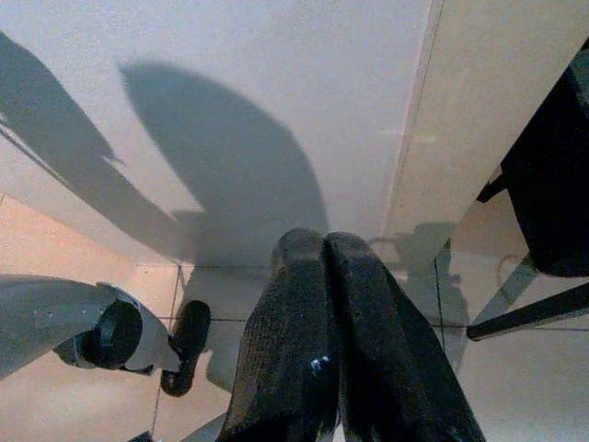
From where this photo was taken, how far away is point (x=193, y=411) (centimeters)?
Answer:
69.8
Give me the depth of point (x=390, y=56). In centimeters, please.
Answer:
25.3
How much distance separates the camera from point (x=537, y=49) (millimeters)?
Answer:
235
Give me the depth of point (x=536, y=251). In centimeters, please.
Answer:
72.0
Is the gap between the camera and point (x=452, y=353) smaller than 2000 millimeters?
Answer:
Yes
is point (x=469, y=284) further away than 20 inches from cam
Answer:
Yes
